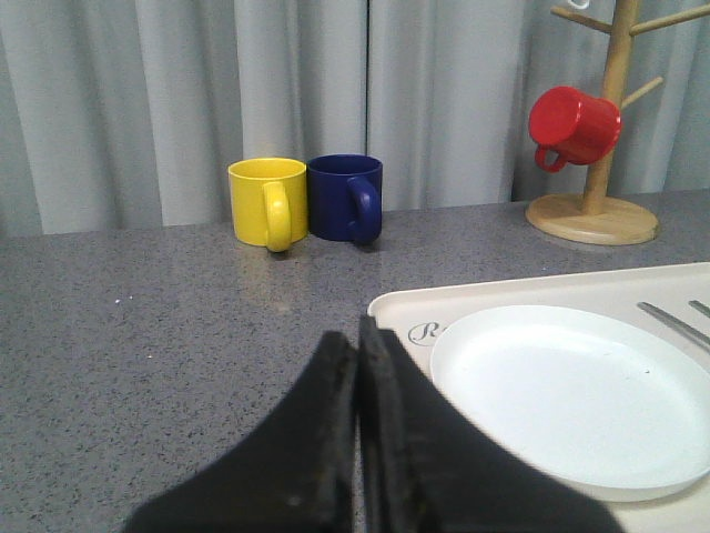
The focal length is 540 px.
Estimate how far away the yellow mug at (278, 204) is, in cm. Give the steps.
True span ~ 8.3 cm
Edge pixels: (232, 206), (306, 203)
Apparent span = sqrt((306 - 232)**2 + (206 - 203)**2) = 74 px
Depth = focal length * true span / apparent span = 540 * 8.3 / 74 = 60.6 cm
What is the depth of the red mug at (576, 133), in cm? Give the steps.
True span ~ 8.4 cm
Edge pixels: (567, 87), (582, 163)
Apparent span = sqrt((582 - 567)**2 + (163 - 87)**2) = 77 px
Depth = focal length * true span / apparent span = 540 * 8.4 / 77 = 58.9 cm
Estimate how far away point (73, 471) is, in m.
0.322
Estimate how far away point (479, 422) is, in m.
0.352
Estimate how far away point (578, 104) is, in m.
0.554
